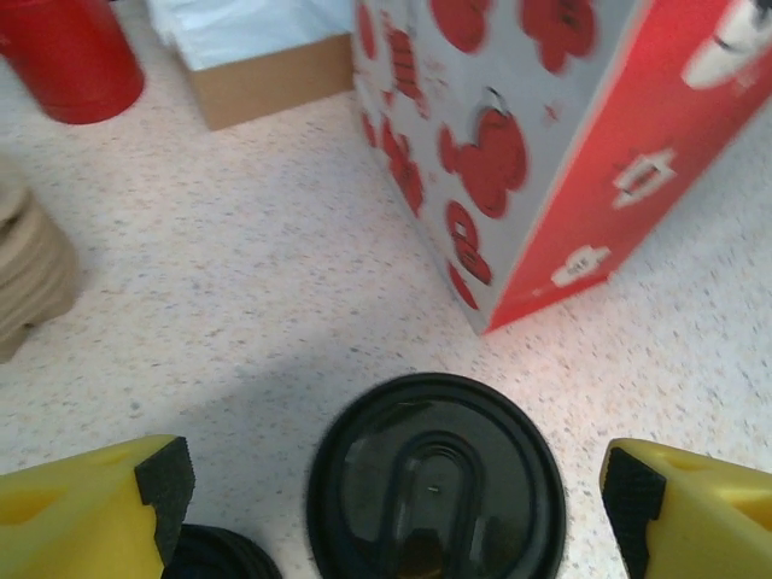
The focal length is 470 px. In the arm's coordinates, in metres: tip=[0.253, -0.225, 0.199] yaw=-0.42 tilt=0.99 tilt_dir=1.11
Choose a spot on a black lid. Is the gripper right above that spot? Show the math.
Black lid: pixel (436, 481)
Where the gripper would land: (379, 497)
Offset right in the image ≈ 0.018 m
Offset up in the image ≈ 0.006 m
Image right, in the arm's axes = (cos(yaw), sin(yaw)) = (cos(-0.42), sin(-0.42)) = (0.913, -0.408)
Image up, in the arm's axes = (-sin(yaw), cos(yaw)) = (0.408, 0.913)
Move = offset right * image right + offset up * image up = 0.018 * (0.913, -0.408) + 0.006 * (0.408, 0.913) = (0.019, -0.002) m
New position = tip + move = (0.253, -0.225) + (0.019, -0.002) = (0.272, -0.227) m
Distance to move = sqrt(0.019^2 + (-0.002)^2) = 0.019 m
Lined up (within 0.02 m)? 0.019 < 0.02, so yes
